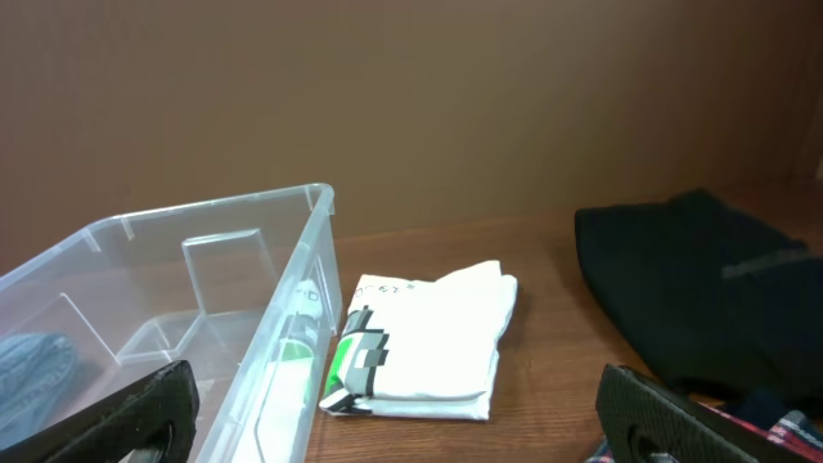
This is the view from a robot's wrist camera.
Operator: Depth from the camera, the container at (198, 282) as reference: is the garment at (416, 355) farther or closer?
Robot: Closer
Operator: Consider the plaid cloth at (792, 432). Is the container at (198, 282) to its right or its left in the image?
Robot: Left
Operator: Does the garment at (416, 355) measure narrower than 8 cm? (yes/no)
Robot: No
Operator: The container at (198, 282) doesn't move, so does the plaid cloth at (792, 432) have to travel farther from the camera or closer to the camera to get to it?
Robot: Farther
